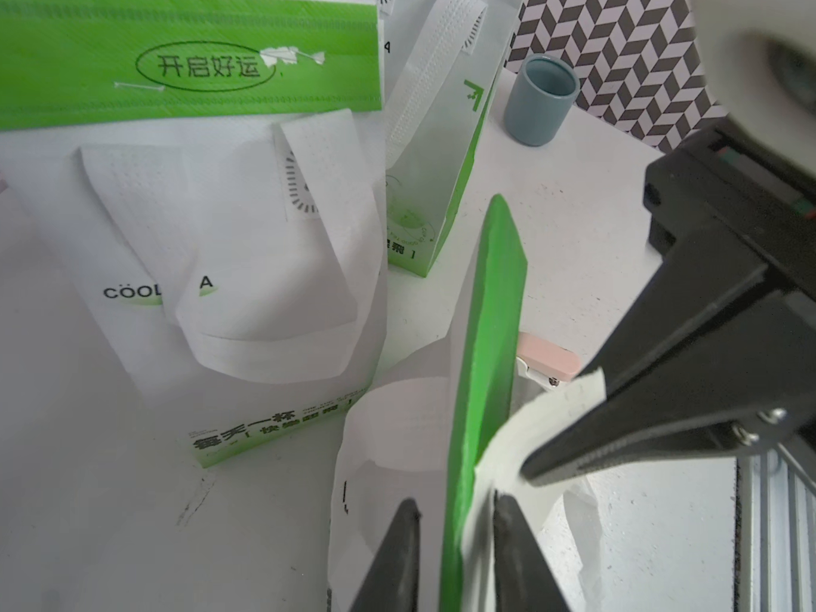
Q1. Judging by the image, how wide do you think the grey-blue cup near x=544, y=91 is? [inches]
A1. Approximately 2.7 in.

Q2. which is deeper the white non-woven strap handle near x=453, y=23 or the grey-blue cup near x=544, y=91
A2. The grey-blue cup.

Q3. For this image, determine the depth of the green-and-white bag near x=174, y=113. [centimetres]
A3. Approximately 12.0 cm.

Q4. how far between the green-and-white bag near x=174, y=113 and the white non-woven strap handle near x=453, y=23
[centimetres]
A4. Approximately 16.9 cm.

